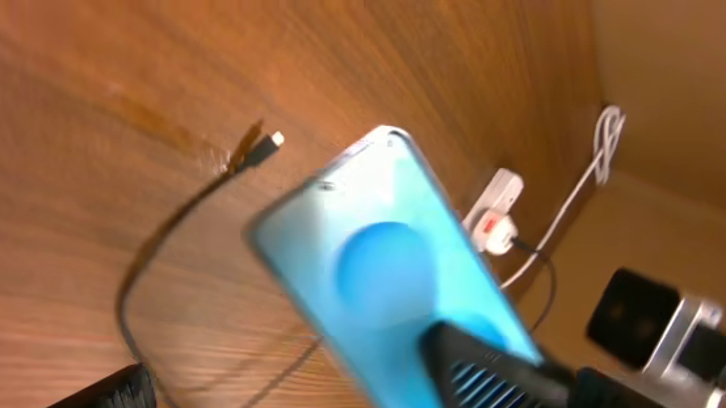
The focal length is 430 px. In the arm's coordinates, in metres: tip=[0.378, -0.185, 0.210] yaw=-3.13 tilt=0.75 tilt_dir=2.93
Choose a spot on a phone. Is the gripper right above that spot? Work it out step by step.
Phone: at (386, 277)
Going straight down, the gripper lands at: (93, 122)
Error right in the image ≈ 0.052 m
Error up in the image ≈ -0.026 m
Image right, in the arm's axes = (cos(yaw), sin(yaw)) = (cos(-3.13), sin(-3.13)) = (-1.000, -0.012)
Image up, in the arm's axes = (-sin(yaw), cos(yaw)) = (0.012, -1.000)
Move = error right × image right + error up × image up = 0.052 × (-1.000, -0.012) + (-0.026) × (0.012, -1.000) = (-0.052, 0.025) m
New position = tip + move = (0.378, -0.185) + (-0.052, 0.025) = (0.326, -0.160) m
Distance to move = √((-0.052)² + 0.025²) = 0.058 m
Lined up (within 0.02 m)? 0.058 ≥ 0.02, so no
